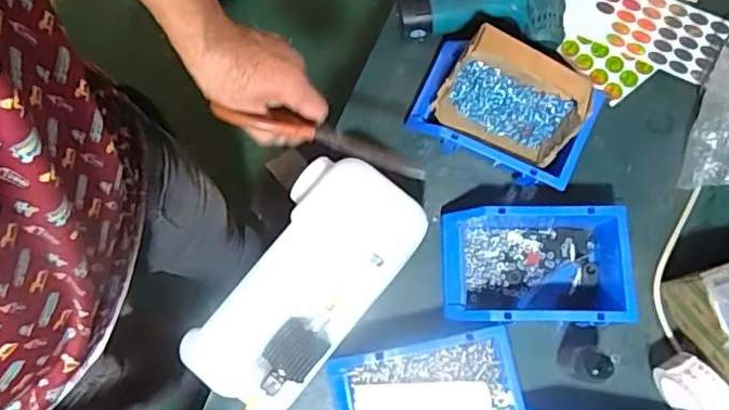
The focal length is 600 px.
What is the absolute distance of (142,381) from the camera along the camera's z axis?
75.6 cm

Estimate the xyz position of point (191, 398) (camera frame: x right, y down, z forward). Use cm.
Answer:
(-39.1, 43.4, 140.5)

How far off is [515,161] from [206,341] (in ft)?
1.15

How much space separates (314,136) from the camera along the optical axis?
1.716ft

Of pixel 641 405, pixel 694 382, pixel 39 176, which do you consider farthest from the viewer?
pixel 641 405

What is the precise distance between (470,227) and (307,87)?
0.26m

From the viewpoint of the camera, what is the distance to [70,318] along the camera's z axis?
392 mm

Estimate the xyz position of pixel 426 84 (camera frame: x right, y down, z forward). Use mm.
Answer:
(70, -138, 678)

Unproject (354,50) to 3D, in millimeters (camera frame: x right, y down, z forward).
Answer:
(-24, -387, 1490)

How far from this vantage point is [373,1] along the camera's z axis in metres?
1.49

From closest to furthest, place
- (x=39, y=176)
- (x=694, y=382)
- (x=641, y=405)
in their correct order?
1. (x=39, y=176)
2. (x=694, y=382)
3. (x=641, y=405)

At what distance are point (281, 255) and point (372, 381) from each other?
6.24 inches

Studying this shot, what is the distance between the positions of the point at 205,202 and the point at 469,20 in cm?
43.9

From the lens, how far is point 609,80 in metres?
0.71

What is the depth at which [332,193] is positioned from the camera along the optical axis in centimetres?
58.9

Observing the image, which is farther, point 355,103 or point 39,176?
point 355,103

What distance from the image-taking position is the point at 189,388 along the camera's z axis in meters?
1.38

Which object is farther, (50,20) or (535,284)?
(535,284)

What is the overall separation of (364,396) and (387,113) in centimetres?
31.4

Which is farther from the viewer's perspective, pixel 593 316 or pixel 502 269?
pixel 502 269

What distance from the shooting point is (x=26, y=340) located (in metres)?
0.35

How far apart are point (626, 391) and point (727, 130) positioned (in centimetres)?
30.4

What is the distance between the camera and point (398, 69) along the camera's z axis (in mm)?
737
